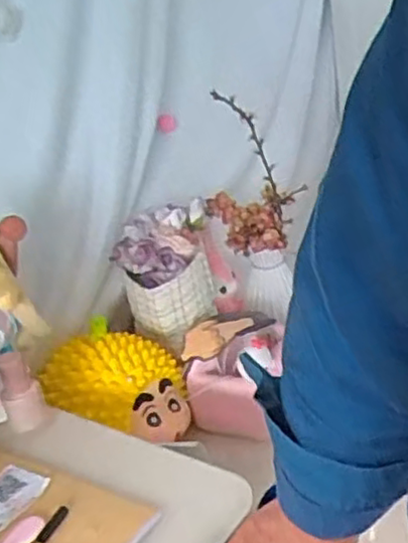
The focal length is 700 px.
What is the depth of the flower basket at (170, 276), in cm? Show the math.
Edges: (157, 208), (179, 353)
Physical span ≈ 21.5 cm
Span in pixels = √((179 − 157)² + (353 − 208)²) = 147 px
Distance from the camera = focal length × physical span ÷ span in pixels = 700 × 21.5 ÷ 147 = 102.4 cm
